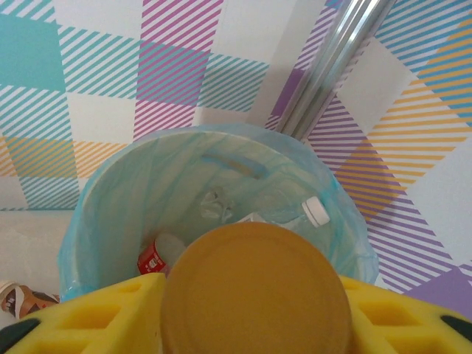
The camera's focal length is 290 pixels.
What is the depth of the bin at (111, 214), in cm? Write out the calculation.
Real size: about 26.0 cm
Edge pixels: (72, 216), (351, 200)
Apparent size = sqrt((351 - 72)^2 + (216 - 200)^2) = 279 px
Distance from the camera = focal length * real size / apparent size = 290 * 26.0 / 279 = 27.0 cm
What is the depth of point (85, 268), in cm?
20.4
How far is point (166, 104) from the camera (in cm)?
42.5
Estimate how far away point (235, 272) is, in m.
0.068
